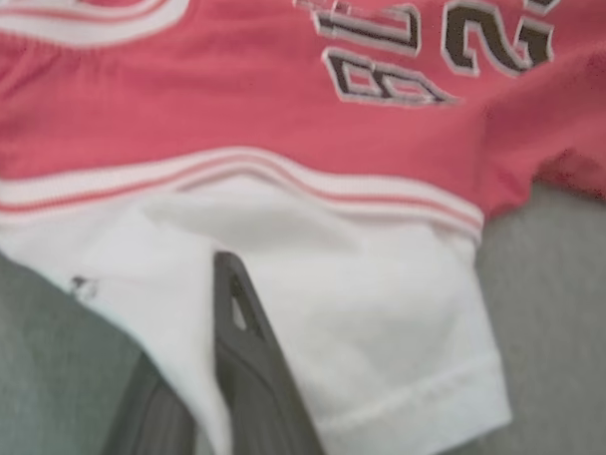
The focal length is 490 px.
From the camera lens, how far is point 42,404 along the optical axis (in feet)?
0.318

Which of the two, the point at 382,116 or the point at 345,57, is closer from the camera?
the point at 382,116

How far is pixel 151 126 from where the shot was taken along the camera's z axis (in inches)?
6.40

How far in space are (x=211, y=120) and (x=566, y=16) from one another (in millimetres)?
233

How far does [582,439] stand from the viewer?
0.151 m

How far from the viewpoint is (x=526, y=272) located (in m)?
0.188

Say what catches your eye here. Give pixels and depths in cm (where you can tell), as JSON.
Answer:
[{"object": "jersey", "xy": [267, 108], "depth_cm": 19.0}, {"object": "white sleeve", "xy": [368, 306]}]

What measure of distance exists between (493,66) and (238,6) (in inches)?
5.24

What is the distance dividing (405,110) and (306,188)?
7.6 cm

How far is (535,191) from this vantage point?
0.227m

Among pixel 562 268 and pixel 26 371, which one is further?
pixel 562 268

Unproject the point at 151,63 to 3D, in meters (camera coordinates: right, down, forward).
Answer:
(-0.058, -0.063, 0.181)

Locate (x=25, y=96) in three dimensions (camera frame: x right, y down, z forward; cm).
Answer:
(-9.2, -4.4, 14.9)

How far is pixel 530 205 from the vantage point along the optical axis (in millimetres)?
218

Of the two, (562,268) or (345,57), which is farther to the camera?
(345,57)

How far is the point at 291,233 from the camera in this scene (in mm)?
141

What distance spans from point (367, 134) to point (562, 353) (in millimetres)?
96

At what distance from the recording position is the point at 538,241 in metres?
0.203
